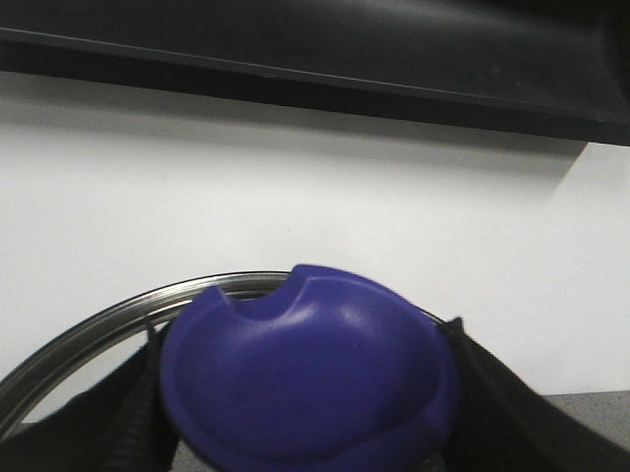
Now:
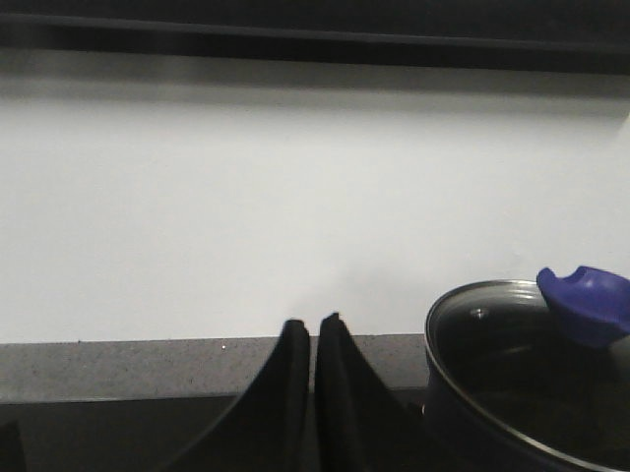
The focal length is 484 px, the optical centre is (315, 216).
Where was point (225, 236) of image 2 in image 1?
[79, 297]
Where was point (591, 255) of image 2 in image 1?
[512, 324]
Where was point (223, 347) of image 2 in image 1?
hidden
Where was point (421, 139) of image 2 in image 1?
[338, 190]
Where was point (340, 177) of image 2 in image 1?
[235, 230]
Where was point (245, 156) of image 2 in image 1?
[108, 200]
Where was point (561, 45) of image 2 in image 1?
[506, 104]
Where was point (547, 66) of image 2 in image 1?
[488, 126]
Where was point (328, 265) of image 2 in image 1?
hidden
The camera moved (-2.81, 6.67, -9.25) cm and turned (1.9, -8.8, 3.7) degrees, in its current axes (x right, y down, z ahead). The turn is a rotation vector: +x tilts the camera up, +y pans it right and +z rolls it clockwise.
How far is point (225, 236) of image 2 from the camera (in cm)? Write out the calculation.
In image 1: (79, 297)
Lens distortion: small
With the camera's turn undone = (79, 297) rotated by (-1.9, 8.8, -3.7) degrees = (170, 320)
Disparity in y = 320 - 236 = 84 px
Pixels from centre = 320 - 216 = 104 px
Depth = (focal length × move down - pixels from centre × move ahead) / disparity = (484 × 6.67 - 104 × (-9.25)) / 84 = (3228.28 - (-962)) / 84 = 4190.28 / 84 = 49.9 cm
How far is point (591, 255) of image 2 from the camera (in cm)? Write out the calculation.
In image 1: (512, 324)
Lens distortion: small
With the camera's turn undone = (512, 324) rotated by (-1.9, 8.8, -3.7) degrees = (615, 334)
Disparity in y = 334 - 255 = 79 px
Pixels from centre = 334 - 216 = 118 px
Depth = (focal length × move down - pixels from centre × move ahead) / disparity = (484 × 6.67 - 118 × (-9.25)) / 79 = (3228.28 - (-1091.5)) / 79 = 4319.78 / 79 = 54.7 cm
